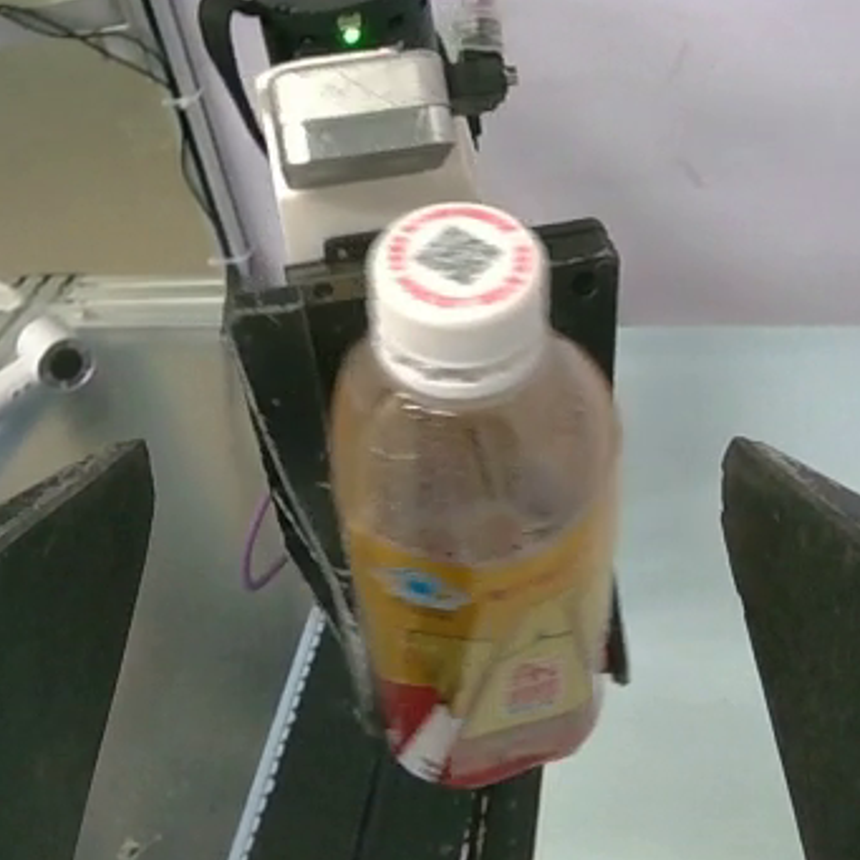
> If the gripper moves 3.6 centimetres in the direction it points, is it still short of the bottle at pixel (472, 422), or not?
no
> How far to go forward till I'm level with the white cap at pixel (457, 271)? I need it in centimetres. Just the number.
3.2
